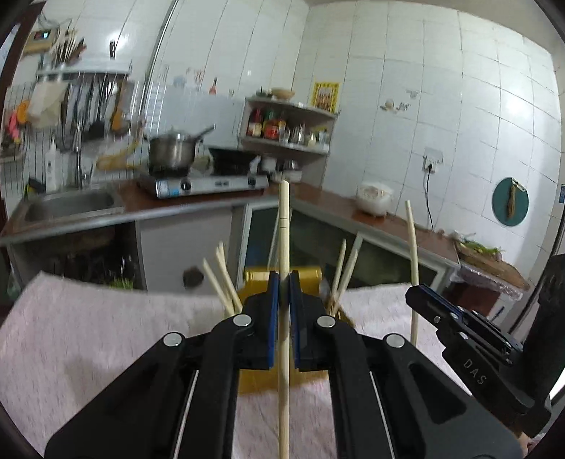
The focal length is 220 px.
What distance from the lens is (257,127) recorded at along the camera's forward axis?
162.8cm

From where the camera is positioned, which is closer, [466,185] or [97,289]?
[97,289]

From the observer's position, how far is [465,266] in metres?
0.886

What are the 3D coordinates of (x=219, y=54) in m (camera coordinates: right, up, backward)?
(-0.452, 1.241, -1.175)

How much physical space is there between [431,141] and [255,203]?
1.316m

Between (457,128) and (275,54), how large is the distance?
1.612 meters

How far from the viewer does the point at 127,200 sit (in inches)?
31.05

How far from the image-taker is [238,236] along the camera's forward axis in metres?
1.270

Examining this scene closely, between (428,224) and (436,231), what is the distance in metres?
0.085

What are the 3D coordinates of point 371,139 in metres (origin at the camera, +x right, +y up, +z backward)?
(0.689, 0.694, -1.540)

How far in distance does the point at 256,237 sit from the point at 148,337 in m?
1.100

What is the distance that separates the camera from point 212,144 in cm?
150.9

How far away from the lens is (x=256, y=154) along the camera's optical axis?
133.3cm

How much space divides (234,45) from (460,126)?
1.763 metres

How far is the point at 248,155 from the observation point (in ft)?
4.231

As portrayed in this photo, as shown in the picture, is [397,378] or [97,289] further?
[97,289]

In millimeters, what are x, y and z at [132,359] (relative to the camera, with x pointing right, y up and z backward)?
(-227, -199, -238)

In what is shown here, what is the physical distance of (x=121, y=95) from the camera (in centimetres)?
80.8

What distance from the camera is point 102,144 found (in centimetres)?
85.6

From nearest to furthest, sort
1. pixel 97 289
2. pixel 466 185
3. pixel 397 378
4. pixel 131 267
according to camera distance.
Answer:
pixel 397 378
pixel 97 289
pixel 131 267
pixel 466 185

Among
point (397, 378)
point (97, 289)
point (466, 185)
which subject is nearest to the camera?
point (397, 378)

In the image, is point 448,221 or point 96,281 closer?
point 96,281

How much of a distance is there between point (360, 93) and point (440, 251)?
1.344m
